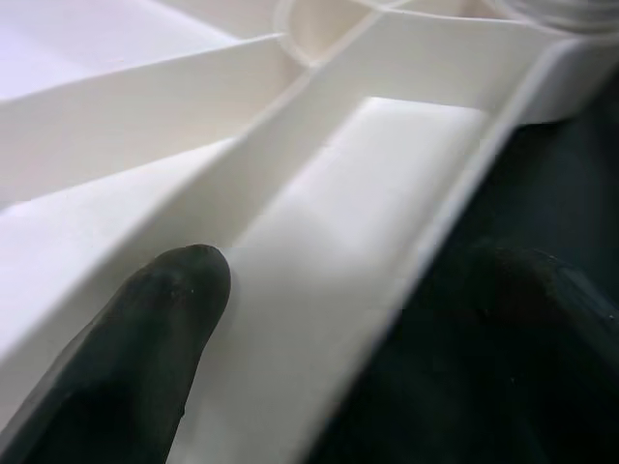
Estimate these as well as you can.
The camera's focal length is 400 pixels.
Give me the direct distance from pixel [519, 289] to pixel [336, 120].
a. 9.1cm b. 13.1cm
a.
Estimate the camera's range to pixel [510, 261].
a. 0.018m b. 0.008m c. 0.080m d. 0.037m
c.
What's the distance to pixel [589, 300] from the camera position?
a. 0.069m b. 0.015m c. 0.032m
a.
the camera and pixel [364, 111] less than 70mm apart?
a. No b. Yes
a.
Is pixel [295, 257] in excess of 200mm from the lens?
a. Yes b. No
b.
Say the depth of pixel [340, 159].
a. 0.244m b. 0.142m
b.
